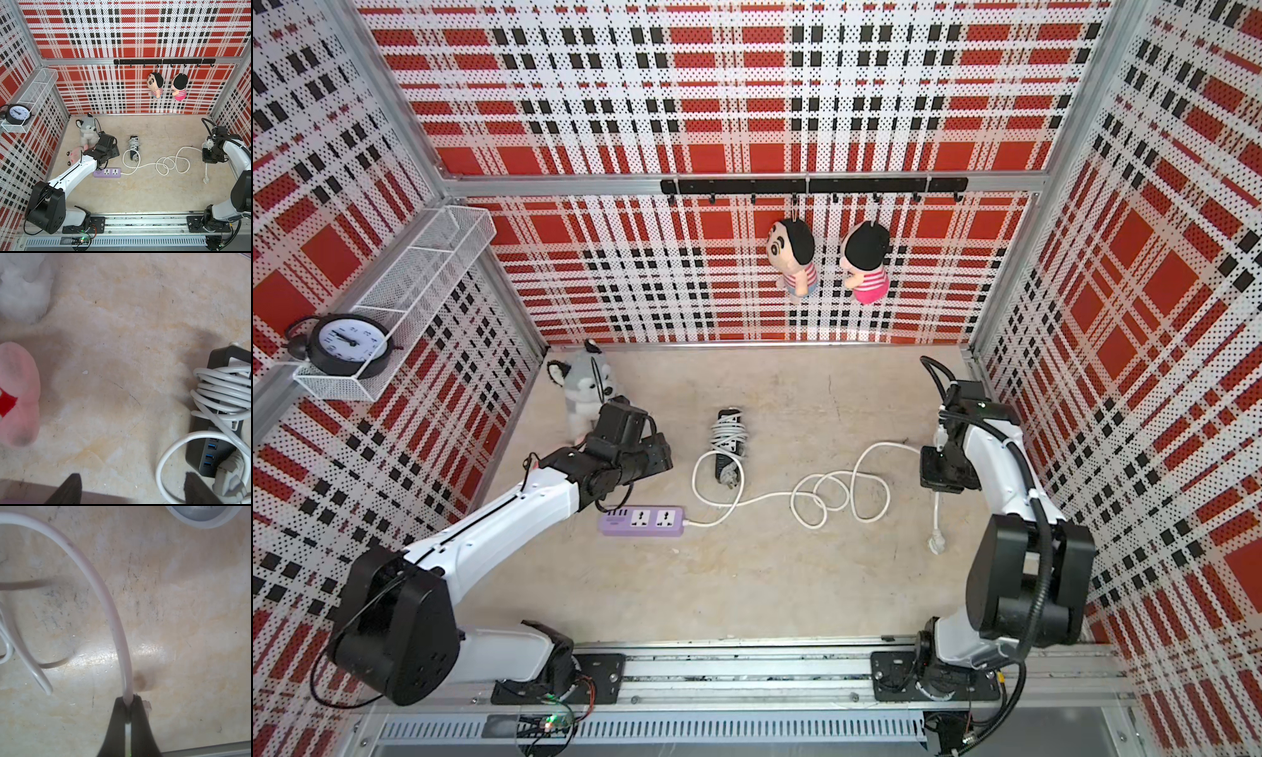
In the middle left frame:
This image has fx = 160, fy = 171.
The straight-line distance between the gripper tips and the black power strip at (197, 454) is 15 cm.
